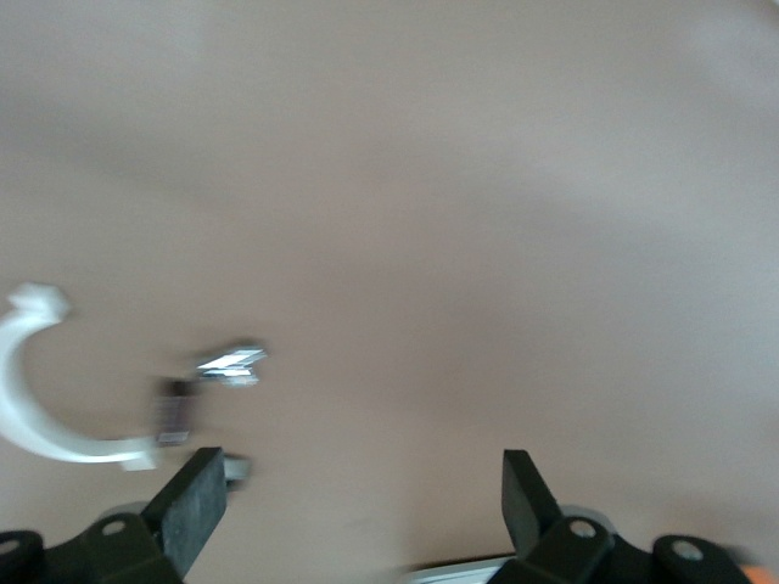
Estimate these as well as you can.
Query: Find the left/right offset of the white curved clip located at (37, 413) relative to the tips of the gripper.
1) 13 inches right
2) 13 inches left
Result: 2
